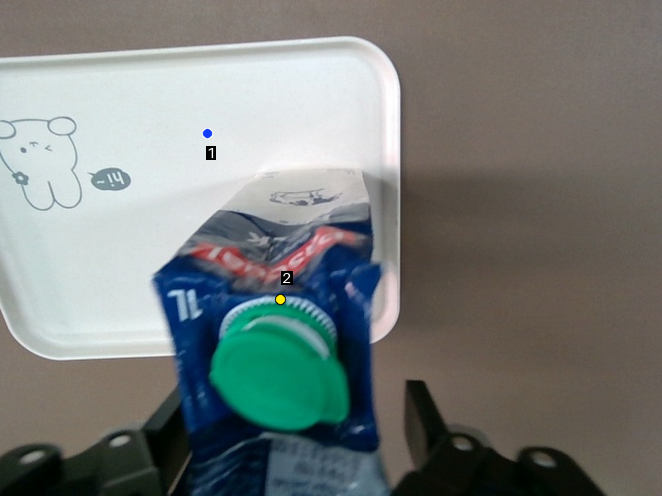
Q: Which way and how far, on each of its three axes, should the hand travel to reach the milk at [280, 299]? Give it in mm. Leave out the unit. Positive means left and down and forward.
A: 3, -54, -55
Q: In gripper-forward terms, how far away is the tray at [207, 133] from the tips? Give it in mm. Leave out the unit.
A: 126
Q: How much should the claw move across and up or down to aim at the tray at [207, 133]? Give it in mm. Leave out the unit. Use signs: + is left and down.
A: 75, -126
